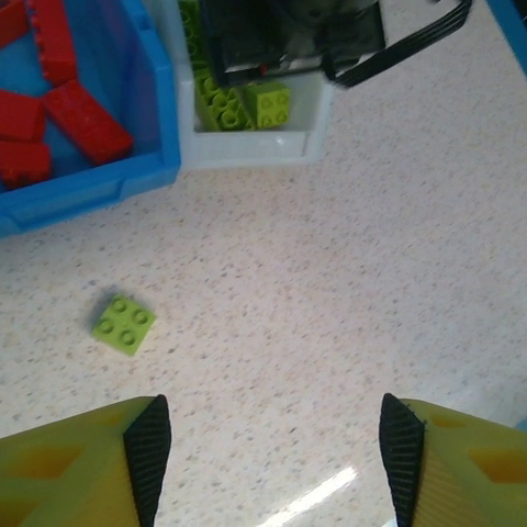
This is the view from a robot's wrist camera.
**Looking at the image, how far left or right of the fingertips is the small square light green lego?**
Left by 10.2 cm.

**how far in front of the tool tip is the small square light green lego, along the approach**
16.6 cm.

